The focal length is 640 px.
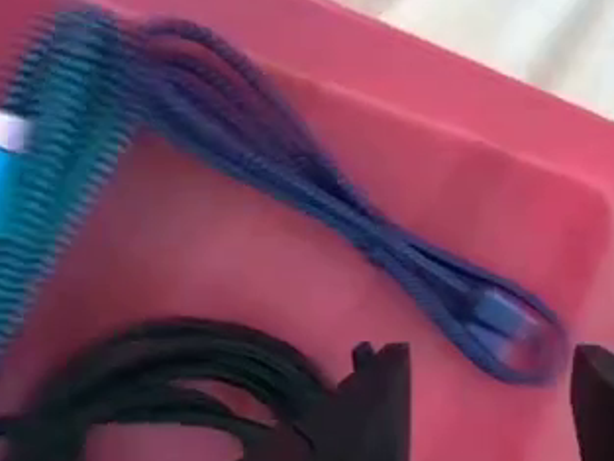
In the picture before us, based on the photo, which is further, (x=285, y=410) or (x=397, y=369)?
(x=285, y=410)

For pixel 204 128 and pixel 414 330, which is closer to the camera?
pixel 204 128

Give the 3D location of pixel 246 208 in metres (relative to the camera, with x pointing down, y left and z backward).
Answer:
(-0.005, 0.014, -0.170)

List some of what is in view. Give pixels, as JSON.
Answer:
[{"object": "black coiled cable", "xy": [140, 383]}, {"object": "purple coiled cable", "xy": [295, 177]}]

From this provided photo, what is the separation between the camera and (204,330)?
0.516 feet

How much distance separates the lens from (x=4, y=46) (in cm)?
15.0

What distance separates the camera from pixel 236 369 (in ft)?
0.519

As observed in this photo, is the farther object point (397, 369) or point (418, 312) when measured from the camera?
point (418, 312)

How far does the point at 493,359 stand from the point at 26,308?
13.1 centimetres

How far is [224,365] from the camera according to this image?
0.157m

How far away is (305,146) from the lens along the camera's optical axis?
6.52 inches

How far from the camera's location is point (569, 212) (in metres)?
0.195

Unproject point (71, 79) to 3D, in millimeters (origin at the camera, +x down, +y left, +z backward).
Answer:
(-30, 46, -140)

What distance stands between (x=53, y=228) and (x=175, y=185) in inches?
1.18

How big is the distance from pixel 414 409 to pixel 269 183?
0.087 meters

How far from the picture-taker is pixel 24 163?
141 mm

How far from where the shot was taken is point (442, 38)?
0.173 meters

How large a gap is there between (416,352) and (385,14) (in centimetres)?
9.8
